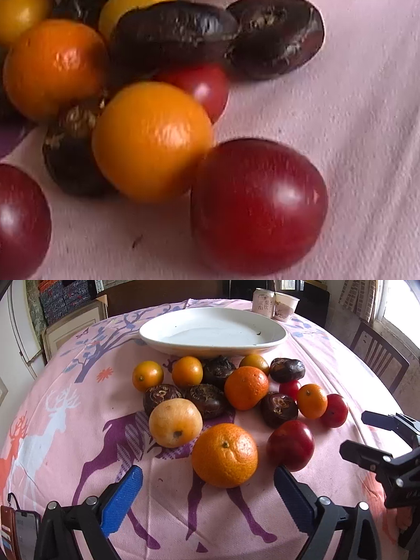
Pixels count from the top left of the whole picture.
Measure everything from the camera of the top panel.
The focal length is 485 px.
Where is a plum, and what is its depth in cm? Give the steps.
Location: (257, 206)
Edges: (191, 204), (328, 210)
Apparent size = √((328 − 191)² + (210 − 204)²) = 137 px
True size ≈ 3.6 cm
Depth = focal length × true size ÷ apparent size = 485 × 3.6 ÷ 137 = 12.7 cm
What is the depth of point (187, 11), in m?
0.155
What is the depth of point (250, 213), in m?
0.120
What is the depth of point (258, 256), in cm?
12.3
